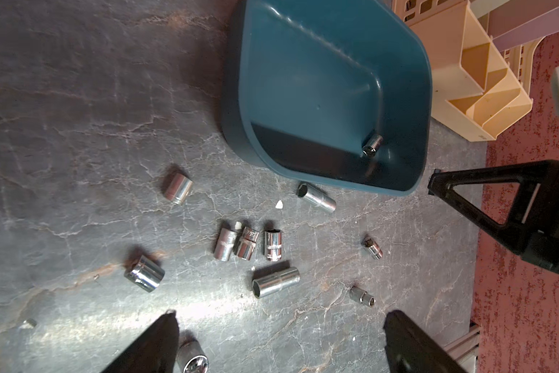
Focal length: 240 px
If the arm on the image's right takes whichever of the two is further right, which does it take, the fat chrome socket at (246, 245) or the small chrome socket at (360, 295)?
Answer: the small chrome socket
If the arm jogs its gripper a bit to the right in the camera image, does that move it toward or away from the small chrome socket at (360, 295)?
Answer: toward
If the small chrome socket at (360, 295) and the fat chrome socket at (246, 245) were lined up directly in front of the lens without changing how far each is from it, which would be at least partly hidden, the small chrome socket at (360, 295) or the fat chrome socket at (246, 245)?
Answer: the small chrome socket
